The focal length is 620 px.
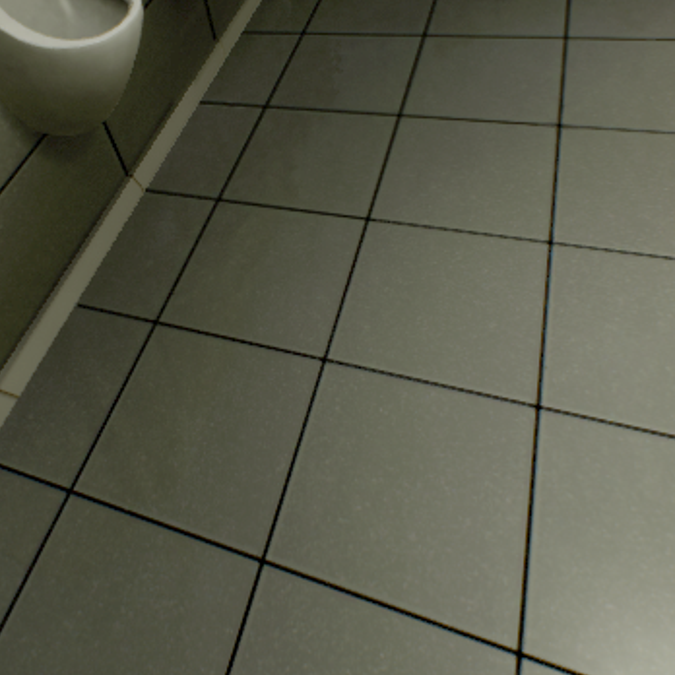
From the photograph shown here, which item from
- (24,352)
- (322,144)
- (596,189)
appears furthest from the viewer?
(322,144)

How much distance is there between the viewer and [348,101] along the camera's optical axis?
222cm

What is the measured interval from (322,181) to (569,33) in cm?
113

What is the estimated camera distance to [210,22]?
89.8 inches

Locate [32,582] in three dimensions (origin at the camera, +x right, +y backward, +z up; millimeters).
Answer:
(-689, -1397, -543)

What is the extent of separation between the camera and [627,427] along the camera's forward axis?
1531 millimetres

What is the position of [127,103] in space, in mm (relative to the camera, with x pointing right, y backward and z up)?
(-683, -1853, 761)

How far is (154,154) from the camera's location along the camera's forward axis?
6.72 ft

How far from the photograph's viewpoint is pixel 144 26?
1847 millimetres

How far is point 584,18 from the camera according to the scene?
2359 millimetres

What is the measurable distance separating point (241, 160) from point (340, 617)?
1.42 m

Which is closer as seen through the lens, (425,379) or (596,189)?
(425,379)

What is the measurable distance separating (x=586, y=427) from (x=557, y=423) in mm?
57

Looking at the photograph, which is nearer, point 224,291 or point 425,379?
point 425,379

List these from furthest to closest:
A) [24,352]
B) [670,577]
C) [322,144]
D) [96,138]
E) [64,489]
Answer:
[322,144], [96,138], [24,352], [64,489], [670,577]

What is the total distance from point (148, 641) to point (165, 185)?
4.47 feet

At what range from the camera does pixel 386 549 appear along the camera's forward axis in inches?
55.7

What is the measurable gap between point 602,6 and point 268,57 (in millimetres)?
1277

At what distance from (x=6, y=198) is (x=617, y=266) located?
159 cm

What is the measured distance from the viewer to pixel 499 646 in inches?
52.1

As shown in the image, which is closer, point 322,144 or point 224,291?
point 224,291

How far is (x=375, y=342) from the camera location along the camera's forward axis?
1675mm

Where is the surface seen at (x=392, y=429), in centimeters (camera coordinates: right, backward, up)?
(12, -155, -20)
